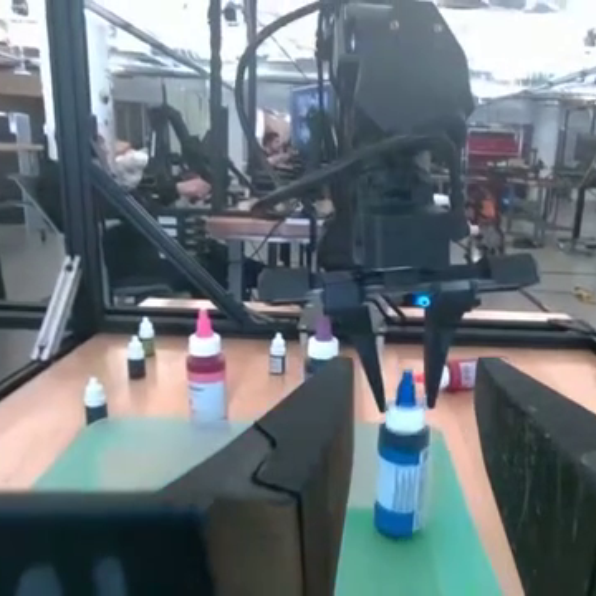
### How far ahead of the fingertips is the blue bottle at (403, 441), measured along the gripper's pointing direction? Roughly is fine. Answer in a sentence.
The blue bottle at (403, 441) is 21cm ahead.

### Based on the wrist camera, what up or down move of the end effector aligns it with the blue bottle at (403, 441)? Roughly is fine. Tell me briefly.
A correction of 16cm down.

